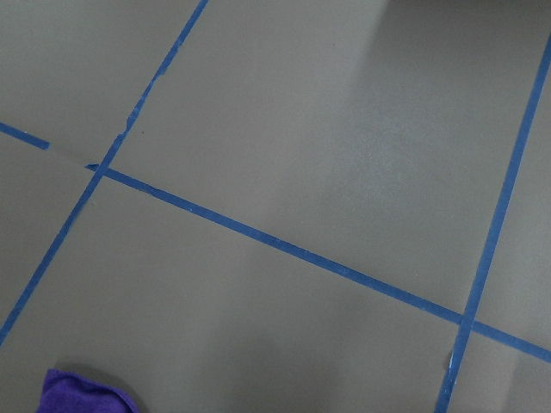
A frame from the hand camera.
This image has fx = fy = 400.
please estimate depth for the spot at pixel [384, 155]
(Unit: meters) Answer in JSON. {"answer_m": 0.422}
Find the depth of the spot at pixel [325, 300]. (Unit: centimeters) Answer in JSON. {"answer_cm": 38.2}
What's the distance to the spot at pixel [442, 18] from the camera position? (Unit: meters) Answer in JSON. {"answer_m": 0.466}
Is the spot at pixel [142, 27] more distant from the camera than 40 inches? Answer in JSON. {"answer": false}
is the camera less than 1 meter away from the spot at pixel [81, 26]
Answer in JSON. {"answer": true}
